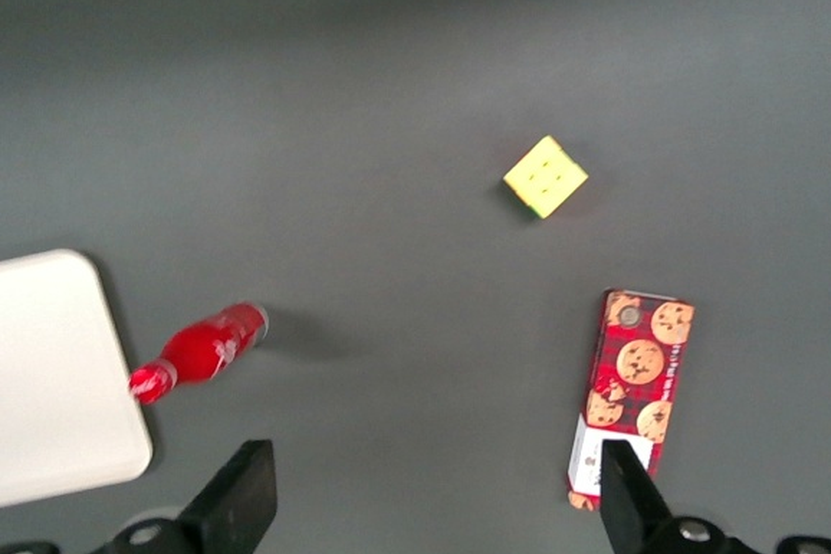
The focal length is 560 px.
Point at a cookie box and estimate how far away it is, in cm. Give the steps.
Position in the image: (643, 334)
Edge pixels: (587, 395), (671, 412)
Apparent span = sqrt((671 - 587)**2 + (412 - 395)**2) = 86 px
Real span ~ 8.9 cm
Distance = focal length * real span / apparent span = 560 * 8.9 / 86 = 58.0 cm
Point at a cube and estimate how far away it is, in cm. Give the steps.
Position in the image: (544, 176)
Edge pixels: (522, 200), (567, 155)
Apparent span = sqrt((567 - 522)**2 + (200 - 155)**2) = 64 px
Real span ~ 6.0 cm
Distance = focal length * real span / apparent span = 560 * 6.0 / 64 = 52.5 cm
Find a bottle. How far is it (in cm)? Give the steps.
Position in the image: (206, 346)
Edge pixels: (181, 329), (214, 374)
Apparent span = sqrt((214 - 181)**2 + (374 - 329)**2) = 56 px
Real span ~ 5.2 cm
Distance = focal length * real span / apparent span = 560 * 5.2 / 56 = 52.0 cm
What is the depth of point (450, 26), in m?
0.57
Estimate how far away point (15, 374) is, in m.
0.62
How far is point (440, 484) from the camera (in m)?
0.64
